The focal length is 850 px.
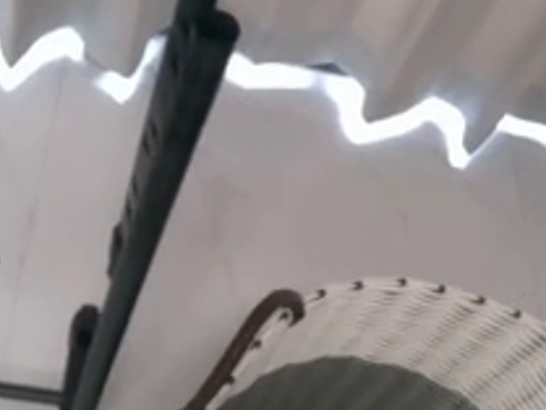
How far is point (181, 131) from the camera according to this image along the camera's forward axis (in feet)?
1.68

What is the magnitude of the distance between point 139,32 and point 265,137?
0.27m

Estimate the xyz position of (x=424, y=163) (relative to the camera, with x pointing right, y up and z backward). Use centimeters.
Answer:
(25.6, 7.2, -148.2)

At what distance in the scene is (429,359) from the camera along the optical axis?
85.4 centimetres

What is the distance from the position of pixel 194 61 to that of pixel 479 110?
1101 millimetres

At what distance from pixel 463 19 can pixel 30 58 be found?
2.220 feet

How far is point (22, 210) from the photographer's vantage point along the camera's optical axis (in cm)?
120.3

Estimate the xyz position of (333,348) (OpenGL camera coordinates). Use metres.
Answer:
(0.057, -0.141, -0.834)

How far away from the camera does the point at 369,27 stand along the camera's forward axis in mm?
1405

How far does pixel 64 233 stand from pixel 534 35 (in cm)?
77.9

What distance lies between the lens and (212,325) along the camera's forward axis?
1194 millimetres

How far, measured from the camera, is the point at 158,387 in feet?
3.67

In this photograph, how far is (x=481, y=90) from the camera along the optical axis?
1.46m

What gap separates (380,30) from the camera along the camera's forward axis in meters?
1.40

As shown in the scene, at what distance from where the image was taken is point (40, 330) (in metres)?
1.11

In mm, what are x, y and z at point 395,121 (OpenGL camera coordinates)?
(211, 146, -1511)

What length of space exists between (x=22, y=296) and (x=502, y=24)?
0.83 m

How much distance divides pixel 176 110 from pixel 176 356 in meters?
0.71
